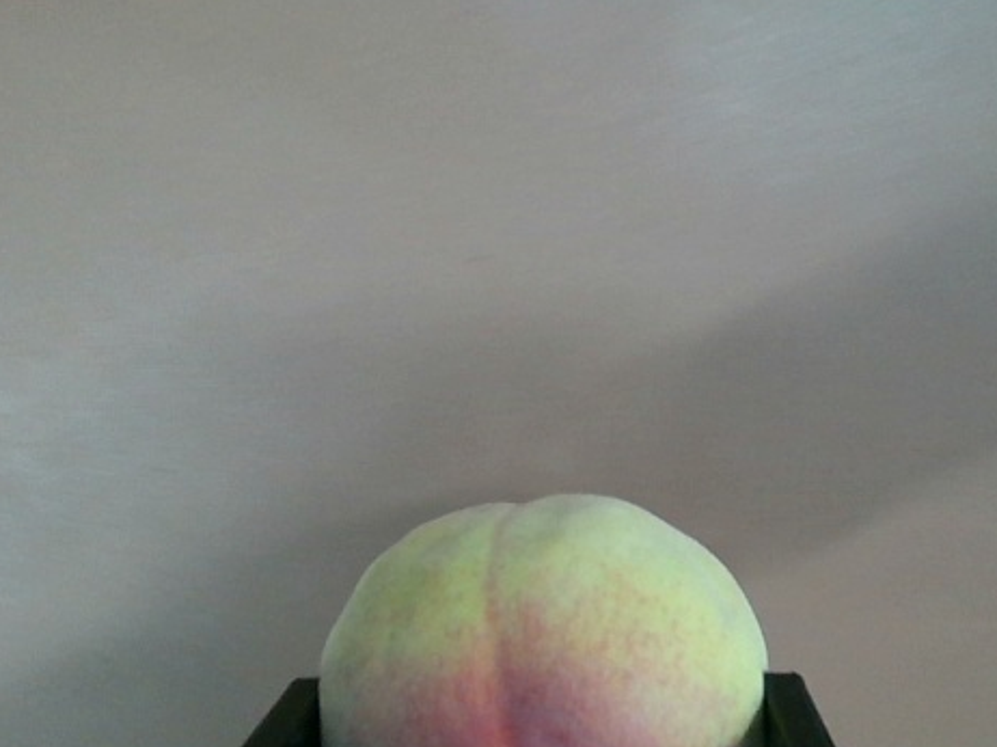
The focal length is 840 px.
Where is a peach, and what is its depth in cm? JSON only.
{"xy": [542, 670], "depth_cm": 12.4}
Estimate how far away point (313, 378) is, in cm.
24.1
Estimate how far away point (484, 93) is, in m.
0.23
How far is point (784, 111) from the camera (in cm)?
23.1
